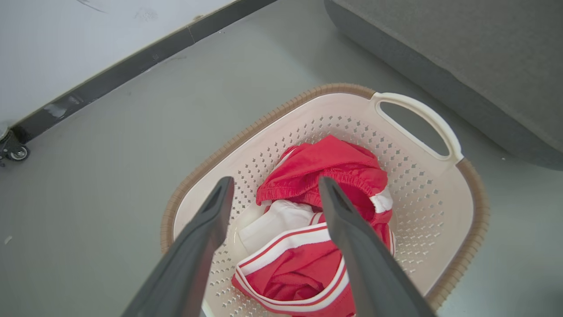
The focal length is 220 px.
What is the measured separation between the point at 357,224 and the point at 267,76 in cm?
53.0

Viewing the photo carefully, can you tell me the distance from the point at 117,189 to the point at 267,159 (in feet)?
1.10

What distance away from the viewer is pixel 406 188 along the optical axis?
29.7 centimetres

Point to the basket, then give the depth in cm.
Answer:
(409, 171), 28.3 cm

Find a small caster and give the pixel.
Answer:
(16, 152)

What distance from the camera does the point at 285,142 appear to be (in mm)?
334

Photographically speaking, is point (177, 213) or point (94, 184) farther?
point (94, 184)

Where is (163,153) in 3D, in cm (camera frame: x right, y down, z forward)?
(-25.5, -3.1, 46.0)

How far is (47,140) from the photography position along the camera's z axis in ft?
1.61

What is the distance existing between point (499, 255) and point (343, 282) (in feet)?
1.06

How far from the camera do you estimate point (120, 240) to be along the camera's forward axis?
1.283 ft

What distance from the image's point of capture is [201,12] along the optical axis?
55.4cm

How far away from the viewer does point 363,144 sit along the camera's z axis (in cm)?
32.3

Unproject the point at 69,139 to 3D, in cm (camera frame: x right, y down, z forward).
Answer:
(-50.7, -6.9, 49.0)

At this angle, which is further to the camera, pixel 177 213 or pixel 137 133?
pixel 137 133

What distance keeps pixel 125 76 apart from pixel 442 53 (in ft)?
2.28

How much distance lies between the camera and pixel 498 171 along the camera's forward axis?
0.39 m

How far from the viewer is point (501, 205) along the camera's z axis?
366mm

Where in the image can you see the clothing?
(330, 155)

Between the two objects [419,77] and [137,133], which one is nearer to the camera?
[419,77]
